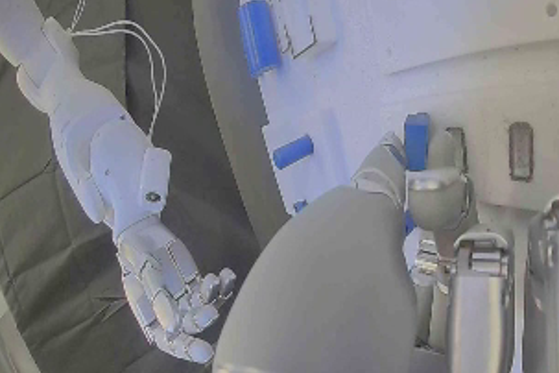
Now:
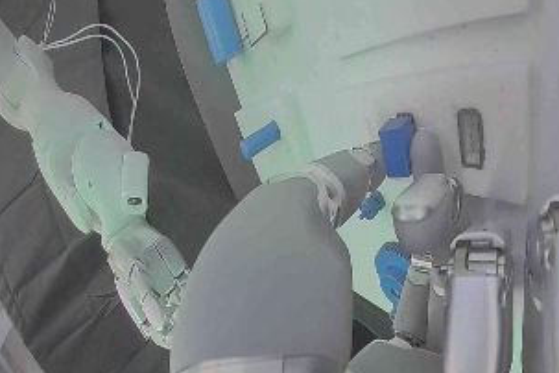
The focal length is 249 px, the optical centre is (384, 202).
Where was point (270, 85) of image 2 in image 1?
[305, 100]
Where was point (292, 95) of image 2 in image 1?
[330, 110]
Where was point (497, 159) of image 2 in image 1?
[545, 172]
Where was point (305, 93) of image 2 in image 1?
[345, 108]
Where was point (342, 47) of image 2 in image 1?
[394, 62]
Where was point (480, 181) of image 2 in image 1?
[528, 195]
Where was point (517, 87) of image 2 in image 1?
out of view
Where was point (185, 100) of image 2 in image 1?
[204, 116]
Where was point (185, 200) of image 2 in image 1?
[196, 215]
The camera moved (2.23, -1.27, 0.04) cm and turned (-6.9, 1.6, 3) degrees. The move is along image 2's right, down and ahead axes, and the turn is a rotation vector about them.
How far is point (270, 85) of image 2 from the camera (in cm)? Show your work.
In image 1: (305, 100)
Lens distortion: too large to triangulate
Estimated depth ≈ 21.9 cm
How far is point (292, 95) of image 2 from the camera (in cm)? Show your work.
In image 1: (330, 110)
Lens distortion: too large to triangulate
Estimated depth ≈ 19.9 cm
